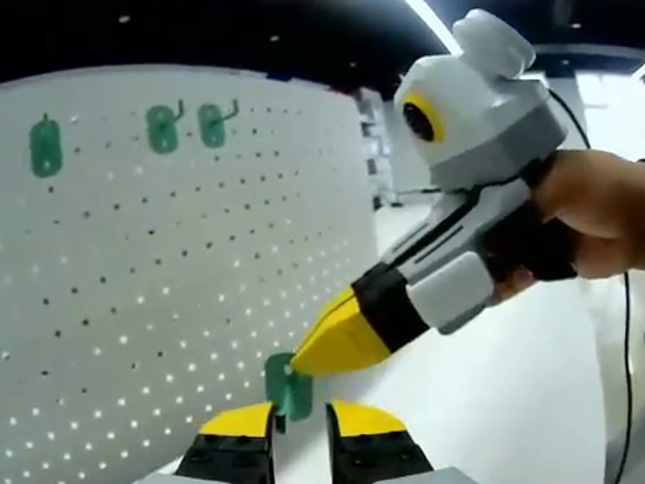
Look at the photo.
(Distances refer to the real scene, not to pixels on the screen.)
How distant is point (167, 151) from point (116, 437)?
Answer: 25.8 cm
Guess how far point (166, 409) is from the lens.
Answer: 21.7 cm
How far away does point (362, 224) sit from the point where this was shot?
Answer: 46.1 cm
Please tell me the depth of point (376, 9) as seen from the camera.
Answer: 262.9 cm
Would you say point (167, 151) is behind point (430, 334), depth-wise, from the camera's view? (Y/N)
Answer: N
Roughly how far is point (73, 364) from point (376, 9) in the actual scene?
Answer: 377.9 cm
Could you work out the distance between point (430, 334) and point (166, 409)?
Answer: 37.0 cm
